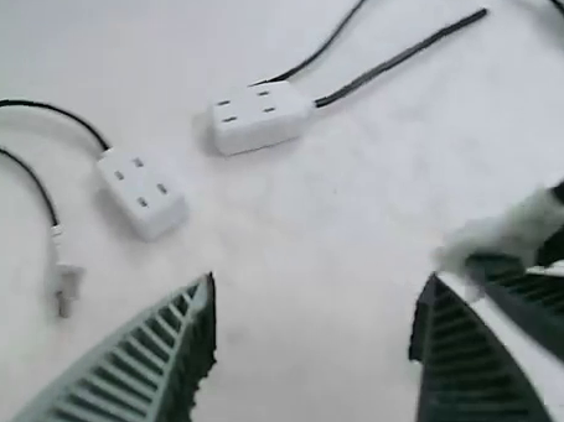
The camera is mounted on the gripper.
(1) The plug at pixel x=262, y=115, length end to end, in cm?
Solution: Roughly 5.6 centimeters
